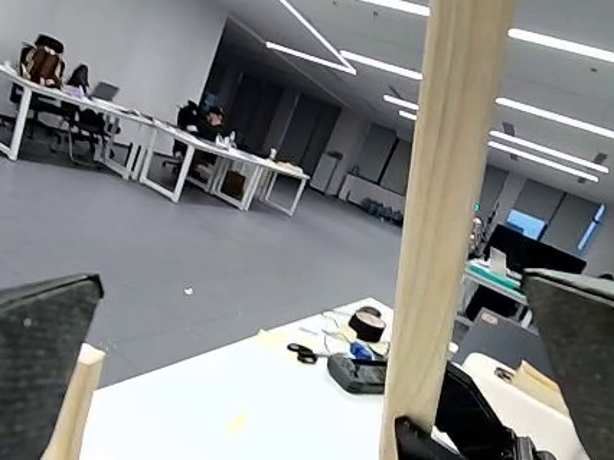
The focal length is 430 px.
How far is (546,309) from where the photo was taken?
0.270ft

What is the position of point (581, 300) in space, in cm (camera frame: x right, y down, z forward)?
(4.7, 1.2, 7.1)

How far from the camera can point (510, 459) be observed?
0.722ft

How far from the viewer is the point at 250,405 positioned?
68.4 cm

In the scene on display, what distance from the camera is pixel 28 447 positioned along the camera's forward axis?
7.3 centimetres

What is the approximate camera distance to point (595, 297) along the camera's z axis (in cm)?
6.7

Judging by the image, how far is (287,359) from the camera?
0.869 m

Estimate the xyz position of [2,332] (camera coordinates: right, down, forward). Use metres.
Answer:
(-0.044, 0.015, 0.066)

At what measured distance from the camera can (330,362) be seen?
0.872 metres

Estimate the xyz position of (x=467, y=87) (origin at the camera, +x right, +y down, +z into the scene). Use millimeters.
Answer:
(47, -41, 129)

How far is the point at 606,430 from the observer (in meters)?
0.063

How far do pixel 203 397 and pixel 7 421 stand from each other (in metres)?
0.651

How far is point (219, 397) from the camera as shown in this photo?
0.679 meters
